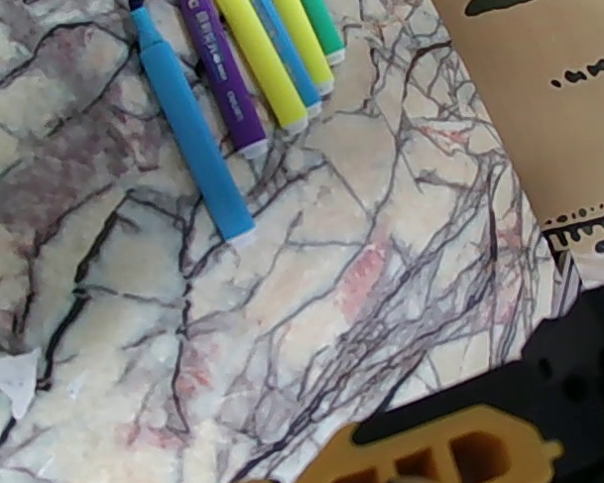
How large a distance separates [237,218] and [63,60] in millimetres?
103

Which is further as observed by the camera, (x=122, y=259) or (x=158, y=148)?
(x=158, y=148)

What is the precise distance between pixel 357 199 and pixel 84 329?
0.20 m

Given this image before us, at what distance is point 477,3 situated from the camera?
61.7 cm

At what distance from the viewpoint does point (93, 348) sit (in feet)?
0.77

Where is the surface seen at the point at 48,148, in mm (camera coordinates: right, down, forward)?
(-98, -34, 239)

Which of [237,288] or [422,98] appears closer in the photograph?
[237,288]

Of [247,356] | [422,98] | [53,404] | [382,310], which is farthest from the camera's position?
[422,98]

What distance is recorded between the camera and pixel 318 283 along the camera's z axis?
1.139 feet

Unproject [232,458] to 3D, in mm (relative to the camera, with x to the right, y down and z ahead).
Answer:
(-30, 93, 272)

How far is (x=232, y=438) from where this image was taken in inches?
10.81

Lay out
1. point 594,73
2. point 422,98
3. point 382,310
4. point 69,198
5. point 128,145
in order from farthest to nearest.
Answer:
point 594,73, point 422,98, point 382,310, point 128,145, point 69,198

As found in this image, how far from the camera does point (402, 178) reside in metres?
0.44

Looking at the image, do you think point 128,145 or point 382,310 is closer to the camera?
point 128,145

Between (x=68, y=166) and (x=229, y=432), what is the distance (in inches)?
5.04

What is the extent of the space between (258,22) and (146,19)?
0.07m

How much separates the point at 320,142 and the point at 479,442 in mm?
280

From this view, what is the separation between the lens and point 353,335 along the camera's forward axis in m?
0.36

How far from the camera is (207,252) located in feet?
0.96

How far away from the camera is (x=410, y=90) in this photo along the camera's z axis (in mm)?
487

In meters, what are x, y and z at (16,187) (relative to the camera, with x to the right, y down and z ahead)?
(-0.104, -0.018, 0.224)

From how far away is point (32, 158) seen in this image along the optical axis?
232mm

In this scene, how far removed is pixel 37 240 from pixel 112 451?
81mm
